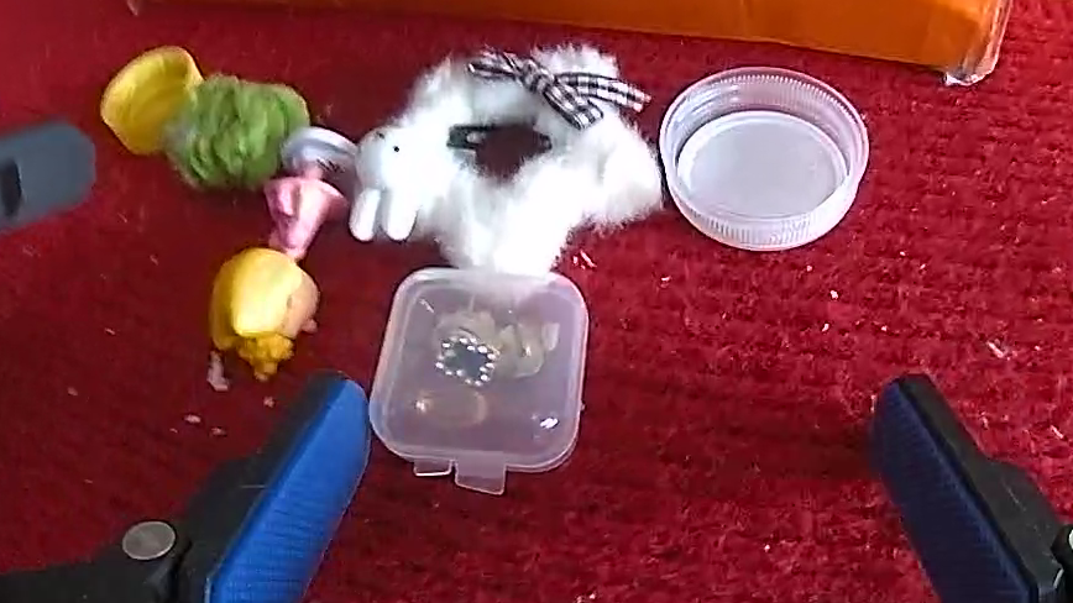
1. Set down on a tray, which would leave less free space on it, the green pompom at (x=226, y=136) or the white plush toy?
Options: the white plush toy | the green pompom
the white plush toy
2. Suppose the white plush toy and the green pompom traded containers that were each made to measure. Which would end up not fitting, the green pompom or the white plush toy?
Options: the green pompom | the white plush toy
the white plush toy
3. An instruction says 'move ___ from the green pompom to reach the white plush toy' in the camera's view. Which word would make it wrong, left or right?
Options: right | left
left
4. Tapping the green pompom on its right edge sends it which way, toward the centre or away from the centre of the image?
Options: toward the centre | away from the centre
away from the centre
